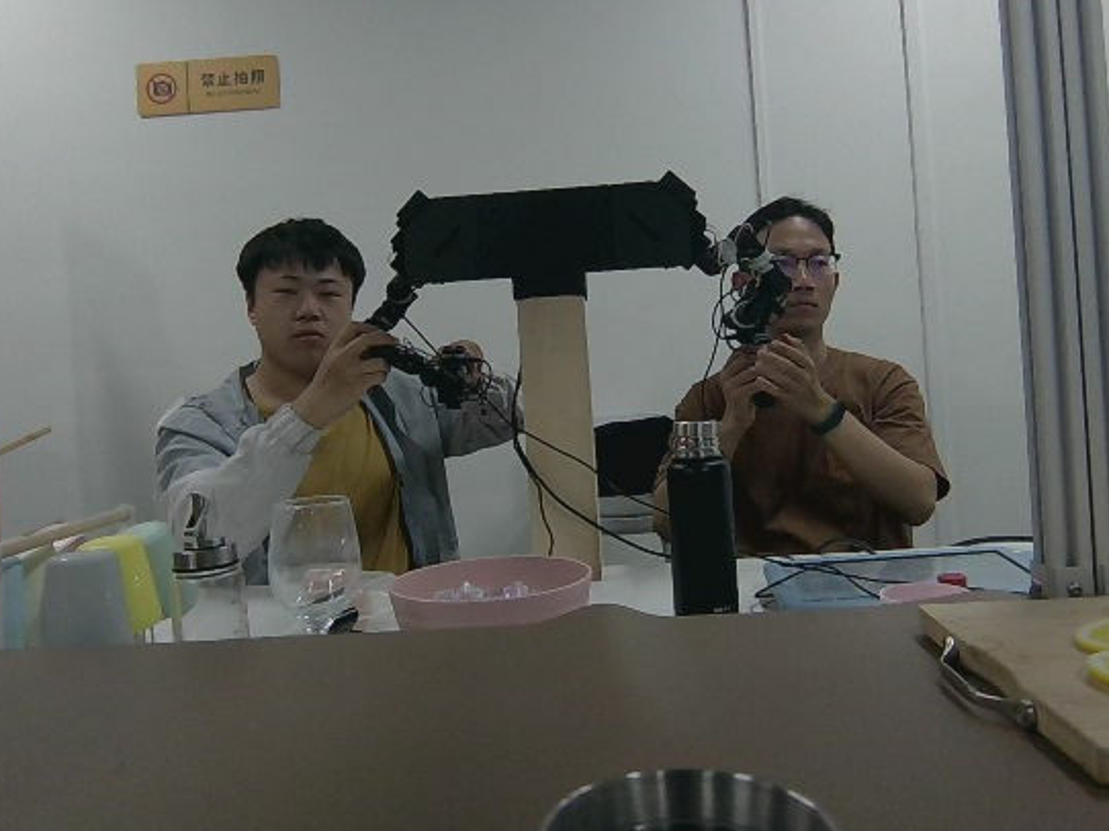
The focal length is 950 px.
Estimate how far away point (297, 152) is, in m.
2.642
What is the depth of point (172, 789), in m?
0.457
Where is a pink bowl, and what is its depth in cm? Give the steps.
Pixel: (547, 596)
Edge pixels: (391, 597), (587, 585)
Size in pixels = √((587 − 391)² + (597 − 585)²) = 196 px
True size ≈ 17.8 cm
Depth = focal length × true size / size in pixels = 950 × 17.8 / 196 = 86.3 cm
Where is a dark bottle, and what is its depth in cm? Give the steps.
Pixel: (696, 473)
Edge pixels: (670, 519), (732, 515)
Size in pixels = √((732 − 670)² + (519 − 515)²) = 62 px
True size ≈ 6.5 cm
Depth = focal length × true size / size in pixels = 950 × 6.5 / 62 = 99.6 cm
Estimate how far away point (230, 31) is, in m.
2.657
